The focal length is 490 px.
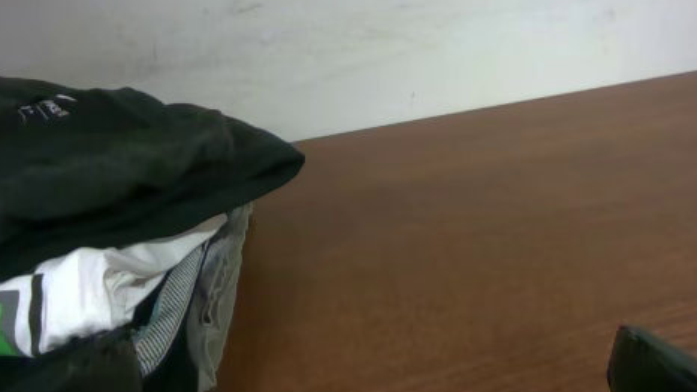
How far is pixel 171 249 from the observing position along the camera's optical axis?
29.7 centimetres

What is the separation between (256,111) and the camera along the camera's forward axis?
605 mm

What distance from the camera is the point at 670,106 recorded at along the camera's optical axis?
0.56 metres

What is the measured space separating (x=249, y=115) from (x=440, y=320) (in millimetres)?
380

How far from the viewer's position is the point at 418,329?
1.077ft

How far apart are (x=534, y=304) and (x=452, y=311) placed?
57 mm

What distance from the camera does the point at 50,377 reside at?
0.249 feet

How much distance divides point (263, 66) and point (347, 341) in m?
0.37

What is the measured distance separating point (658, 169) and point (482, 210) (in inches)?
7.20

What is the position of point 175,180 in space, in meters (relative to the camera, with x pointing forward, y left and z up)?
(0.285, 0.098, 0.009)

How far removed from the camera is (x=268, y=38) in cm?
56.2

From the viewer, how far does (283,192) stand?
0.52 metres

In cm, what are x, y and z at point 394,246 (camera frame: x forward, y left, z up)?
(41.2, -3.9, -4.2)

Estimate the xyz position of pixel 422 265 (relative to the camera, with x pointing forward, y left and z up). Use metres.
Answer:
(0.384, -0.059, -0.055)

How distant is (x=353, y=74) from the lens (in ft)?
1.95

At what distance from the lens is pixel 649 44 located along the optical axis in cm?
61.3

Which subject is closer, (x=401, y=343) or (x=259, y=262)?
(x=401, y=343)

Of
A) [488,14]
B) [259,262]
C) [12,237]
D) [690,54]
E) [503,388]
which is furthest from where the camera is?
[690,54]

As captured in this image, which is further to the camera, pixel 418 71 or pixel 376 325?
pixel 418 71

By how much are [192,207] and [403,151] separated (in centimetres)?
31.0

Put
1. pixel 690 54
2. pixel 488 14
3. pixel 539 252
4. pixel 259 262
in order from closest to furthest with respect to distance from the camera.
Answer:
pixel 539 252, pixel 259 262, pixel 488 14, pixel 690 54

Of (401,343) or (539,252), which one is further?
(539,252)

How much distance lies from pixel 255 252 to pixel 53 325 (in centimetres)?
20.9
